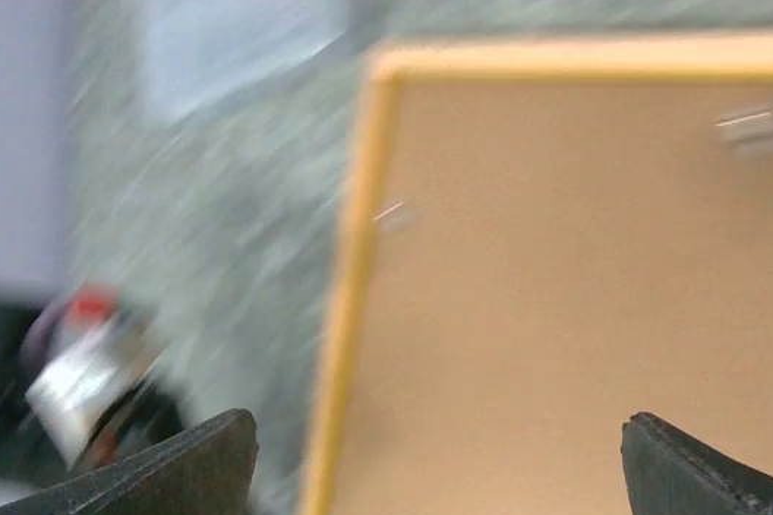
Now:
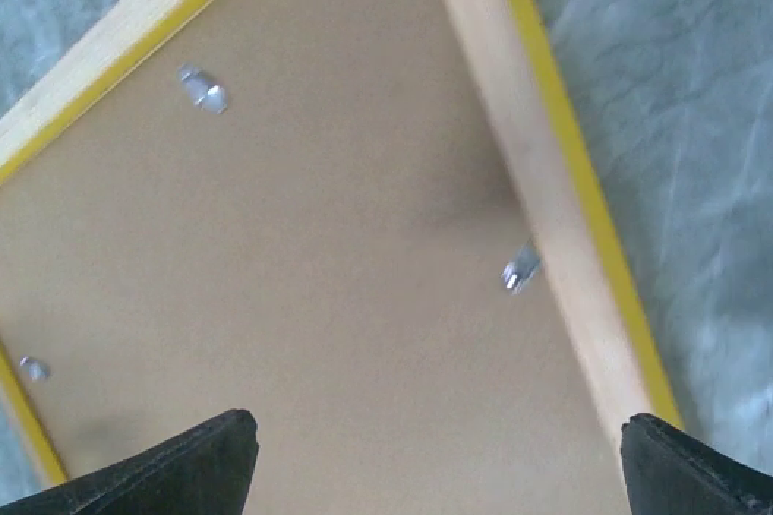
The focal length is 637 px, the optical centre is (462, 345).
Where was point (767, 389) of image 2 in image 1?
out of view
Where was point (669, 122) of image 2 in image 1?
out of view
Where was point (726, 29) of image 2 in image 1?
out of view
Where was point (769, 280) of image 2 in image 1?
out of view
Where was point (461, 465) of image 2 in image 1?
out of view
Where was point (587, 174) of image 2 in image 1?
out of view
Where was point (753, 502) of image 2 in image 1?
on the gripper
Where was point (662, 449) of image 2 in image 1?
on the gripper
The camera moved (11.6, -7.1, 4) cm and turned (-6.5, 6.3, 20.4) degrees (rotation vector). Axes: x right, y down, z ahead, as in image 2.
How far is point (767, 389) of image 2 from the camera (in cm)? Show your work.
Same point in image 1: out of view, so can't triangulate
Estimated depth ≈ 17.3 cm
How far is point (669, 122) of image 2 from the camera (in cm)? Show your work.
Same point in image 1: out of view, so can't triangulate
Estimated depth ≈ 16.4 cm
